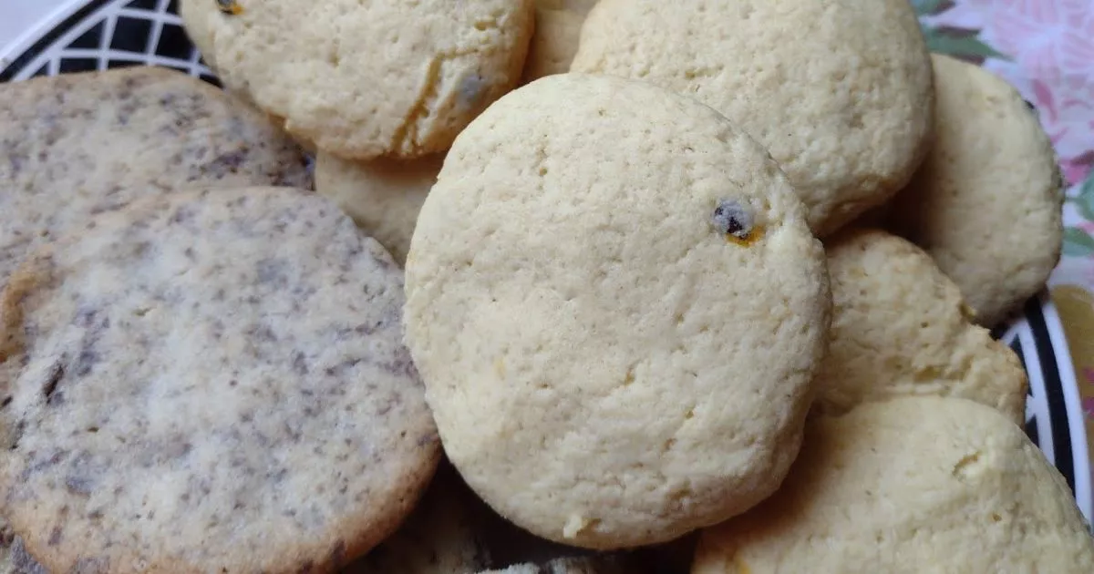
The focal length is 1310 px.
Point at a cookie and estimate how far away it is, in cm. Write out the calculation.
Location: (616, 312)
Endpoints: (570, 73), (658, 539)
Size in the image = sqrt((658 - 570)^2 + (539 - 73)^2) = 474 px
True size: about 6.6 cm
Distance = focal length * true size / size in the image = 1310 * 6.6 / 474 = 18.2 cm
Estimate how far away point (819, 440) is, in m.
0.196
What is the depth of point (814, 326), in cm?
17.7
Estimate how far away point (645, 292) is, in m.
0.179
